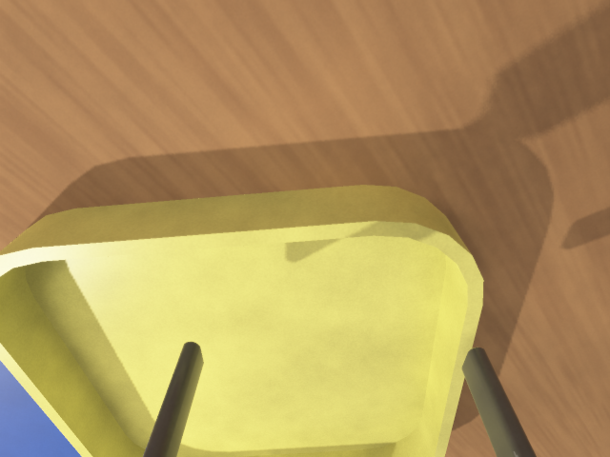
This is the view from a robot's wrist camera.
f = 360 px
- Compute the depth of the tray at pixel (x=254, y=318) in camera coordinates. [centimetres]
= 16.3
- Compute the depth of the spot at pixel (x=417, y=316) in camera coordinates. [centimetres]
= 16.4
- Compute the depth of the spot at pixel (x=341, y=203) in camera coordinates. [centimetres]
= 12.1
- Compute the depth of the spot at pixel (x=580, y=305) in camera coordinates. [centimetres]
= 16.6
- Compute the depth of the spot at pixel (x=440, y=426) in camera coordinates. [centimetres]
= 17.3
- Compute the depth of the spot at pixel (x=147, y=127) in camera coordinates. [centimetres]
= 11.9
